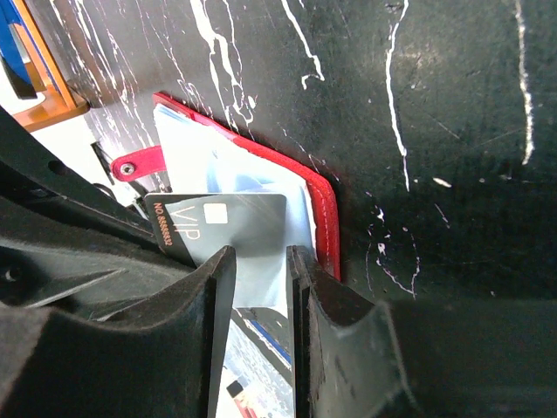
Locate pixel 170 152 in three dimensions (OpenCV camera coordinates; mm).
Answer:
(-67, -35, 214)

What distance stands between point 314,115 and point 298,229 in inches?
1.96

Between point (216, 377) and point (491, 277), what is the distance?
0.08 m

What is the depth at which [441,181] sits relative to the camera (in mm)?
81

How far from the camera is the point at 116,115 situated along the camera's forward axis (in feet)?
1.20

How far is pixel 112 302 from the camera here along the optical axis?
16.5cm

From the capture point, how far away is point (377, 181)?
0.324 ft

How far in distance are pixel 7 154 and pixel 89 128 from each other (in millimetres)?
593

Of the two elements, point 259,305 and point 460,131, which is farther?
point 259,305

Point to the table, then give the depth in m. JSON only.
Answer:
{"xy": [454, 131], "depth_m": 0.073}

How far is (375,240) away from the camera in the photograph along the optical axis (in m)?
0.11

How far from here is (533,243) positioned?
7.0cm

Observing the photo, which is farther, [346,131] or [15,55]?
[15,55]

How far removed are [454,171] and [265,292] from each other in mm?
116

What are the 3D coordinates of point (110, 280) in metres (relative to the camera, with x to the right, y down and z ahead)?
(-0.077, 0.033, 0.156)

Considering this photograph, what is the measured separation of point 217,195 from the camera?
131 mm

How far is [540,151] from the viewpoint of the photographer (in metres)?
0.06

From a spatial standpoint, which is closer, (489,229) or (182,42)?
(489,229)
